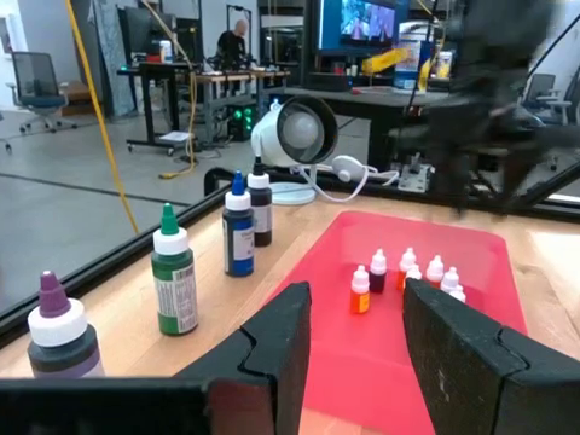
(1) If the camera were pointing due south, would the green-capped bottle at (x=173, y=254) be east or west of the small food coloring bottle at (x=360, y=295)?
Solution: East
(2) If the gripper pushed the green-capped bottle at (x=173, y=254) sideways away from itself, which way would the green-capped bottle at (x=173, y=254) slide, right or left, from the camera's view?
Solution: Left
